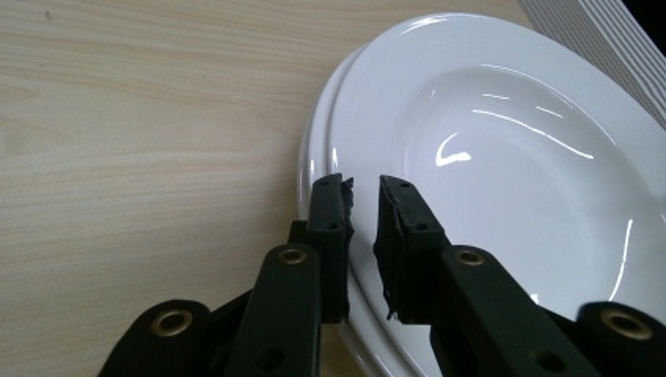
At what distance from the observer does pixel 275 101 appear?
186 millimetres

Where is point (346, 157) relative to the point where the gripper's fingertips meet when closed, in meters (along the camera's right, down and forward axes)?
(-0.005, -0.018, 0.007)

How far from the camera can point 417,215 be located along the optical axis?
8.1cm

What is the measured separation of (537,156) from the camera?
203mm

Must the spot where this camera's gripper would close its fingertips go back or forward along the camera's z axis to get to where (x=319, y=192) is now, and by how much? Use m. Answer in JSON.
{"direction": "back", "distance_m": 0.021}

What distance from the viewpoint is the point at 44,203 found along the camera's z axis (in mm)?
125

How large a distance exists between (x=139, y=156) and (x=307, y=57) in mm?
115

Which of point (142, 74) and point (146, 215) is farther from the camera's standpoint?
point (142, 74)

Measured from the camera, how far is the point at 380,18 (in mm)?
260

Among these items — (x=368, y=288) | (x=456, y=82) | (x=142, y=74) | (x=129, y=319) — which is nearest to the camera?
(x=368, y=288)

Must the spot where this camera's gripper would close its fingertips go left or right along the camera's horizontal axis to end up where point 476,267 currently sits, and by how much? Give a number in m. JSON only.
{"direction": "right", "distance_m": 0.019}

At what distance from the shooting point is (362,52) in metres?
0.154

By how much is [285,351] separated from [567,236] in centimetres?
19.8

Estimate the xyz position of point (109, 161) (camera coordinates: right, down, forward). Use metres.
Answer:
(-0.093, -0.011, 0.140)

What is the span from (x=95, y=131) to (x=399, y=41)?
0.145m

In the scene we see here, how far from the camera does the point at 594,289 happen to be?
0.180 metres

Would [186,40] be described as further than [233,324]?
Yes

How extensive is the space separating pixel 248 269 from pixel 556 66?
21.0 centimetres

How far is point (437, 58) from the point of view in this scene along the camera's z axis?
17.8 cm

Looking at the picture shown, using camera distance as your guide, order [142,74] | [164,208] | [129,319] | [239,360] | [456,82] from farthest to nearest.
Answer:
[456,82] > [142,74] > [164,208] > [129,319] > [239,360]

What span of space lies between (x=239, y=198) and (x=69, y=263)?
65mm

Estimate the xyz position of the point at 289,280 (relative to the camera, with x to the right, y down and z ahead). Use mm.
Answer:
(-8, 17, 64)

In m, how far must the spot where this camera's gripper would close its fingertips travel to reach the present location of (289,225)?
0.054

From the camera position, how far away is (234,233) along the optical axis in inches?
5.78

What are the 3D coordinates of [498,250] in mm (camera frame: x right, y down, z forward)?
(86, 32, 177)

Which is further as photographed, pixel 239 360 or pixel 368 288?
pixel 368 288

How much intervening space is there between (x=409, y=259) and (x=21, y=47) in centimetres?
18.4
